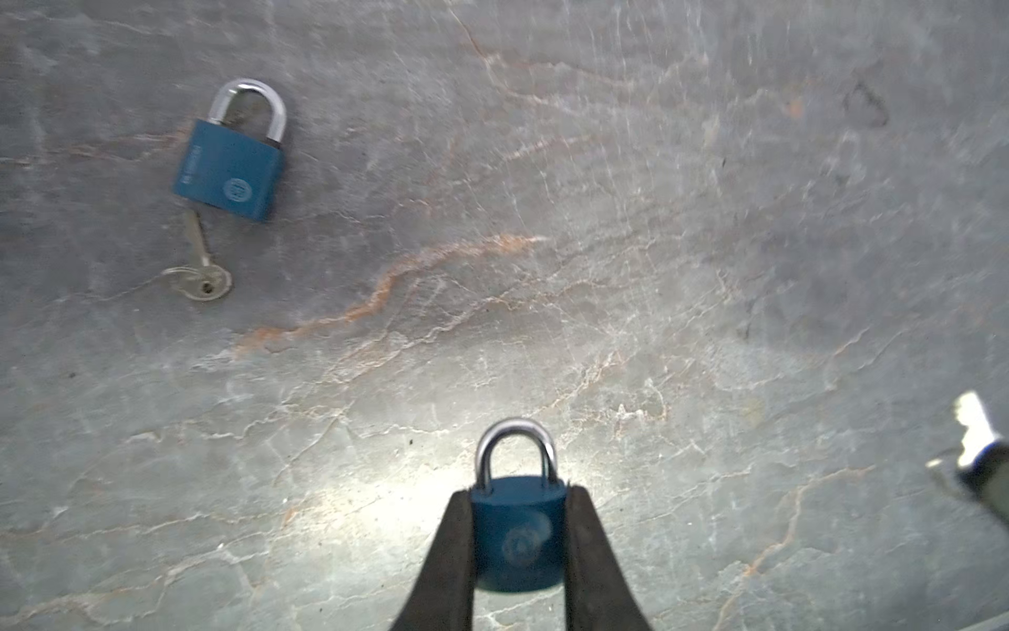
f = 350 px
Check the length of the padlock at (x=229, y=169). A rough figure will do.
Roughly 6 centimeters at its longest.

